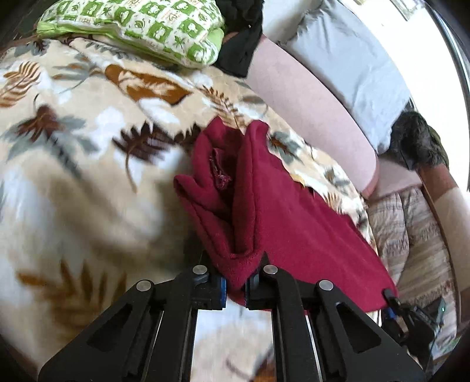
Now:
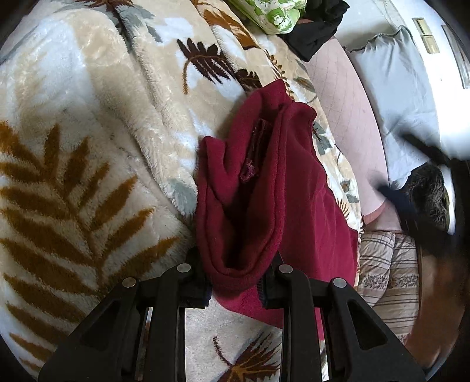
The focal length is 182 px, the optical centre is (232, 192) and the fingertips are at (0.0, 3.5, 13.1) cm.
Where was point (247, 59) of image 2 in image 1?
[181, 117]
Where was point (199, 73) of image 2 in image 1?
[141, 163]
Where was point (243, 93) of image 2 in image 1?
[185, 155]
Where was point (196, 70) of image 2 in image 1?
[137, 161]
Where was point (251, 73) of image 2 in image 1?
[187, 132]
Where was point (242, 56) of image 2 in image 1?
[174, 118]
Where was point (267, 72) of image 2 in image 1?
[206, 115]
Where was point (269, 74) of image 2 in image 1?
[208, 116]
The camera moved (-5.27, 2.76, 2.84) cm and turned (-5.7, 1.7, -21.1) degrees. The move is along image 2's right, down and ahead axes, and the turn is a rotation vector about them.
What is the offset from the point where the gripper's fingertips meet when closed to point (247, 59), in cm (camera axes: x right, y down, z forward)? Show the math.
Match in image 1: (181, 117)
Lens distortion: too large to triangulate
Depth by eye ≈ 20.3 cm
Right of the camera ≈ 2.1 cm
Down from the camera ≈ -18.5 cm
Offset = (right, down, depth) - fingertips = (2.1, -18.5, 20.3) - (0.0, 3.5, 13.1) = (2.1, -22.0, 7.2) cm
Would the fingertips close on that exact spot? no
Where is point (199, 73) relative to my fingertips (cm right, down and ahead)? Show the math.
Match in image 1: (141, 163)
Lens distortion: too large to triangulate
Depth by eye ≈ 14.0 cm
Right of the camera ≈ -3.1 cm
Down from the camera ≈ -11.0 cm
Offset = (right, down, depth) - fingertips = (-3.1, -11.0, 14.0) - (0.0, 3.5, 13.1) = (-3.1, -14.5, 0.9) cm
Would the fingertips close on that exact spot? no
